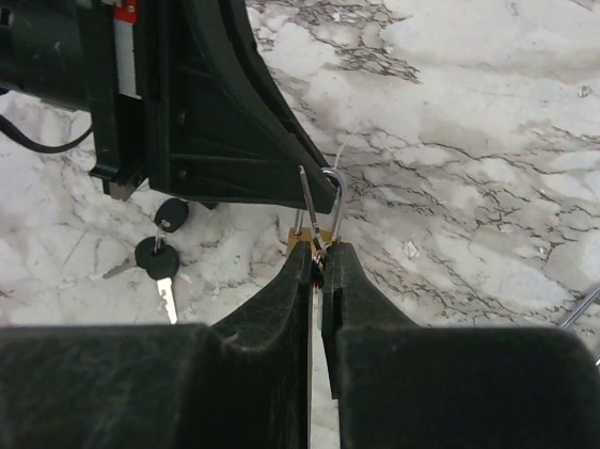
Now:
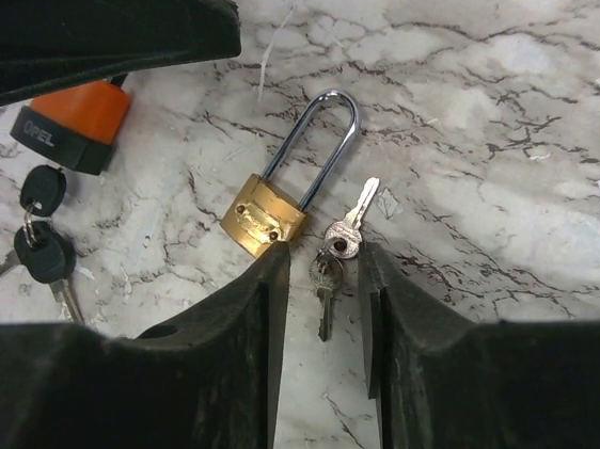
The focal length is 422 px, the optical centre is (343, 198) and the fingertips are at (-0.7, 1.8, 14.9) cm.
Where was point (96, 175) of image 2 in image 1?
[210, 210]
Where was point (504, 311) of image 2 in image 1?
[481, 324]
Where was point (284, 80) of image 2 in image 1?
[351, 166]
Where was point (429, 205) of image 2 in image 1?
[437, 253]
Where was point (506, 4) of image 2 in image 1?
[492, 141]
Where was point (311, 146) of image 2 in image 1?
[364, 209]
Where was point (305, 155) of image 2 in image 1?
[359, 213]
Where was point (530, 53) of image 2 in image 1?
[504, 170]
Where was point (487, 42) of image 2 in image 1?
[479, 160]
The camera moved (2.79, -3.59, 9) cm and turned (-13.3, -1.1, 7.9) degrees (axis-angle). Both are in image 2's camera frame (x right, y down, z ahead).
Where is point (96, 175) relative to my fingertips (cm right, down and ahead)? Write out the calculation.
In image 1: (210, 210)
Lens distortion: small
Without the rotation = (210, 210) rotated by (13.3, 1.1, -7.9) degrees = (213, 129)
Parallax in x = 213 - 96 = 117 px
Pixels from centre = 213 - 343 = -130 px
Depth = (focal length * move right - pixels from centre * move ahead) / parallax = (422 * 2.79 - (-130) * 9) / 117 = (1177.38 - (-1170)) / 117 = 2347.38 / 117 = 20.1 cm
Right of the camera = (x - centre x) * depth / focal length = (96 - 343) * 20.1 / 422 = -11.8 cm
Down from the camera = (y - centre y) * depth / focal length = (175 - 198) * 20.1 / 422 = -1.1 cm
Offset = (right, down, depth) - fingertips = (-11.8, -1.1, 20.1) - (-0.7, 1.8, 14.9) = (-11.1, -2.9, 5.2) cm
Between the fingers? no
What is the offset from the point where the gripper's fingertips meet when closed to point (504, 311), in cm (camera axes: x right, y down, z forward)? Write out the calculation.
In image 1: (481, 324)
Lens distortion: small
Without the rotation = (481, 324) rotated by (13.3, 1.1, -7.9) degrees = (494, 203)
Parallax in y = 203 - 311 = -108 px
Pixels from centre = 203 - 198 = 5 px
Depth = (focal length * move down - pixels from centre * move ahead) / parallax = (422 * (-3.59) - 5 * 9) / (-108) = (-1514.98 - 45) / (-108) = -1559.98 / (-108) = 14.4 cm
Right of the camera = (x - centre x) * depth / focal length = (504 - 343) * 14.4 / 422 = 5.5 cm
Down from the camera = (y - centre y) * depth / focal length = (311 - 198) * 14.4 / 422 = 3.9 cm
Offset = (right, down, depth) - fingertips = (5.5, 3.9, 14.4) - (-0.7, 1.8, 14.9) = (6.2, 2.1, -0.5) cm
Between the fingers? no
